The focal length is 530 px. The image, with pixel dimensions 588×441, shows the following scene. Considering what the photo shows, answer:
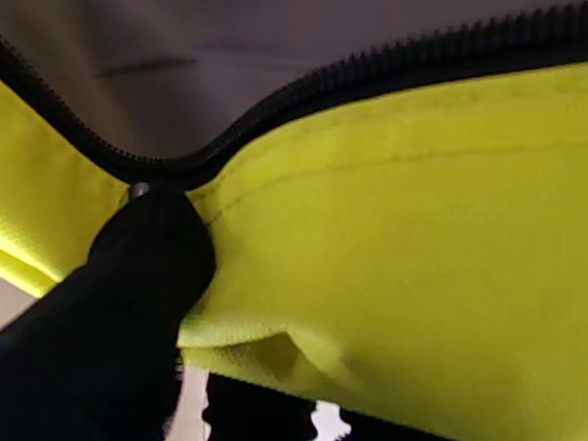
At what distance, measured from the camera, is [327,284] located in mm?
87

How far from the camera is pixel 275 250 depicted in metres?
0.093

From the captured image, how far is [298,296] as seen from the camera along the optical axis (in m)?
0.090

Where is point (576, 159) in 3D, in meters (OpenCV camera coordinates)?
(0.036, -0.008, 0.071)

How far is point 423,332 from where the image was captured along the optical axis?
0.082 m

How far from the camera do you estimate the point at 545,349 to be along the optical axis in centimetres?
7.8

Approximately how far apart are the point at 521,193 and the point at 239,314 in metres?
0.052

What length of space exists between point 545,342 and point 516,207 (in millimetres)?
20

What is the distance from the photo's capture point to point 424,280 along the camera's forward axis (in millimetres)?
80

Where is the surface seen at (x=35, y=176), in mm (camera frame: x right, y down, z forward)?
(-61, -10, 124)

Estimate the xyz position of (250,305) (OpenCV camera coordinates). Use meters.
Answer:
(-0.008, 0.016, 0.096)

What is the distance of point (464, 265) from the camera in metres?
0.077

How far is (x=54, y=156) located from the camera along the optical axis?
0.126 metres

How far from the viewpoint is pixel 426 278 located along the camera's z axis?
8.0 centimetres
